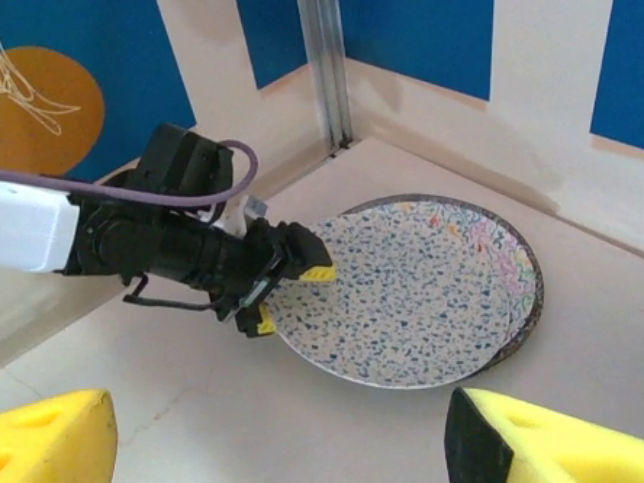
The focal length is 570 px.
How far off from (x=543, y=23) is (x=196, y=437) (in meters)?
0.548

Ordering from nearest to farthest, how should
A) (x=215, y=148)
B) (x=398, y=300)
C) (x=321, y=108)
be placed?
(x=215, y=148), (x=398, y=300), (x=321, y=108)

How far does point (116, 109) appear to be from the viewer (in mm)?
677

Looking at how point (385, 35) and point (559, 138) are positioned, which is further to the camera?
point (385, 35)

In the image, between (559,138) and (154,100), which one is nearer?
(559,138)

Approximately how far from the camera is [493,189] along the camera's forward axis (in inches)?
30.81

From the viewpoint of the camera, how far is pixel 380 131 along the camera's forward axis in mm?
893

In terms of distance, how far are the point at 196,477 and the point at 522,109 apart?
533 millimetres

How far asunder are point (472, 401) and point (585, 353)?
0.551 metres

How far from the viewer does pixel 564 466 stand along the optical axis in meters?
0.074

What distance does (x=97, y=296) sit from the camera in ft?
2.551

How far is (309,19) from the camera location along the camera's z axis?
808 millimetres

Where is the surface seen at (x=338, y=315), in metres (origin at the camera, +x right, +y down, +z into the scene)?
(0.017, 0.078, 0.618)

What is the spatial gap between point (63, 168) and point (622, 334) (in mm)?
638

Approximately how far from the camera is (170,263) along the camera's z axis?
0.452 m

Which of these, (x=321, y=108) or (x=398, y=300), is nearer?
(x=398, y=300)

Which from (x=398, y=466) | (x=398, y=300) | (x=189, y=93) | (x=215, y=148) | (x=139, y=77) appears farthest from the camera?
(x=189, y=93)

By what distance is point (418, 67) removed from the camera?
760 millimetres

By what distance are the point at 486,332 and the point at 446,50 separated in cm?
35.1

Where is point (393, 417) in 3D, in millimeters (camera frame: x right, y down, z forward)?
(67, 165, 555)

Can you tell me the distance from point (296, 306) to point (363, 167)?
1.021 ft

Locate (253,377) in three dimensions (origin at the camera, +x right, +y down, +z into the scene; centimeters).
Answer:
(-7.4, 14.4, 60.7)

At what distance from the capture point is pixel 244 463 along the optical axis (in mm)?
538
